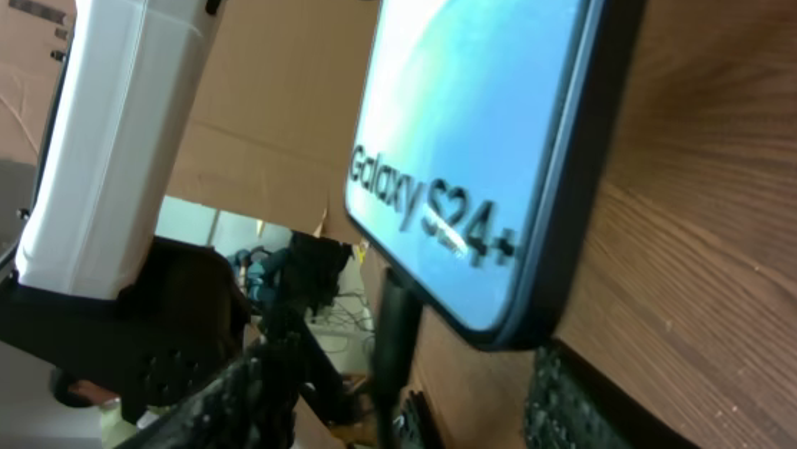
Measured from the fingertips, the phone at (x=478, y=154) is 5 cm away.
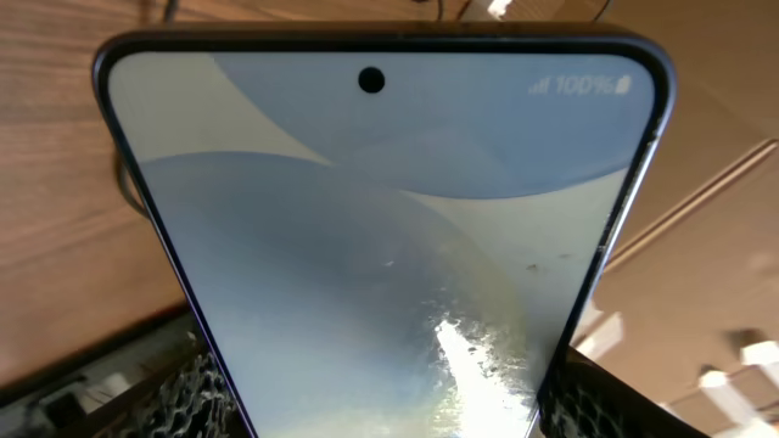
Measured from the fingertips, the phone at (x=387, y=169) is 5 cm away.
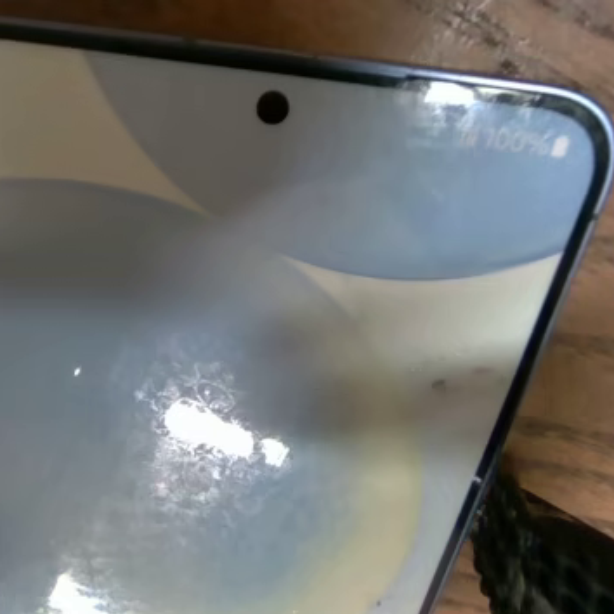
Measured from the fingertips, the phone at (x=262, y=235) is 5 cm away.
